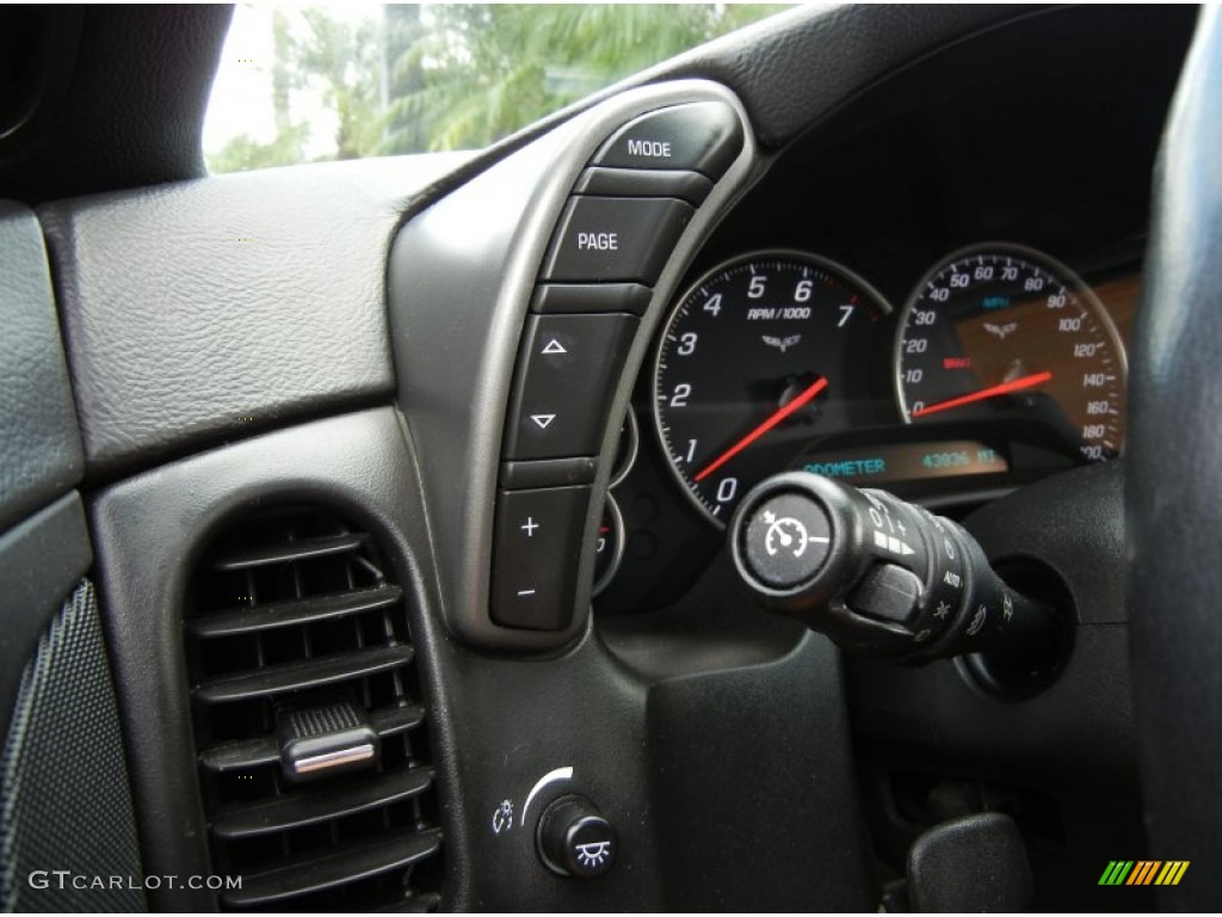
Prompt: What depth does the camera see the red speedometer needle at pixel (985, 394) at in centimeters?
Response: ~59.1 cm

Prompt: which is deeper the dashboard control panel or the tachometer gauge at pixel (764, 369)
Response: The tachometer gauge

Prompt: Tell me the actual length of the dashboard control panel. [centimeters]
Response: ~12.9 cm

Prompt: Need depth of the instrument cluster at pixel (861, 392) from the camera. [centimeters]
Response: ~57.3 cm

